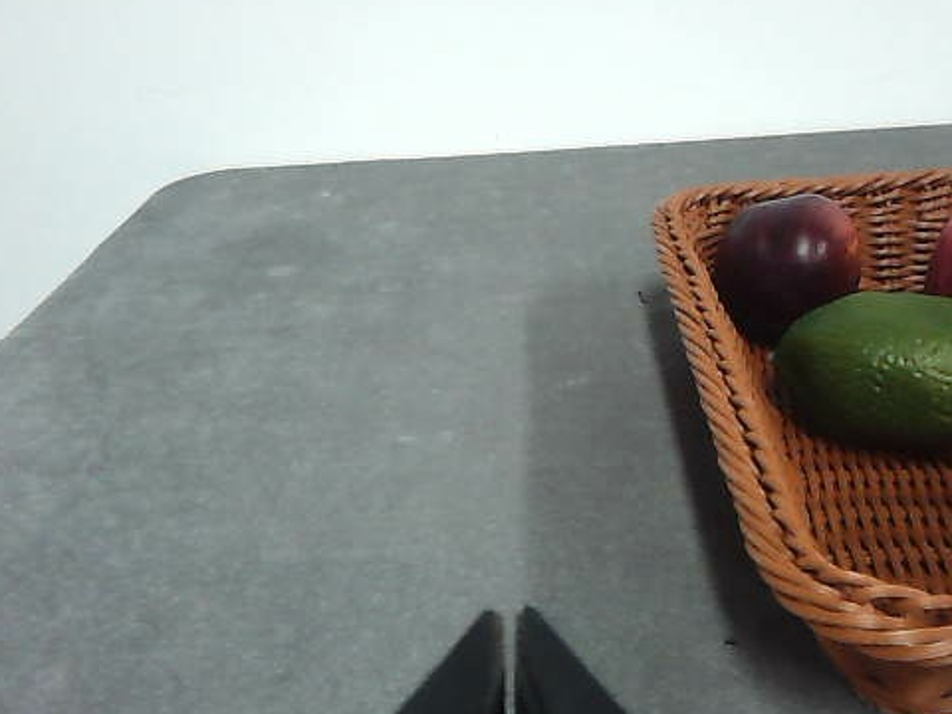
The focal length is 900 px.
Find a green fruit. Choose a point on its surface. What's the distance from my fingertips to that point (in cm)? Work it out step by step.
Where the fingertips would meet: at (518, 636), depth ≈ 12.3 cm
Green fruit: at (895, 369), depth ≈ 30.1 cm
Ahead = object depth − fingertip depth = 30.1 − 12.3 = 17.8 cm
Right of the fingertips ≈ 12.7 cm
Down from the fingertips ≈ -4.6 cm
Straight-line distance = √(ahead² + right² + down²) = √(17.8² + 12.7² + (-4.6)²) = 22.3 cm
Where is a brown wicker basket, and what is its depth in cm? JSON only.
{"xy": [859, 536], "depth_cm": 29.3}
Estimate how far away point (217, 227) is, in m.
0.614
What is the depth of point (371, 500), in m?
0.340
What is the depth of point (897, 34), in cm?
66.5
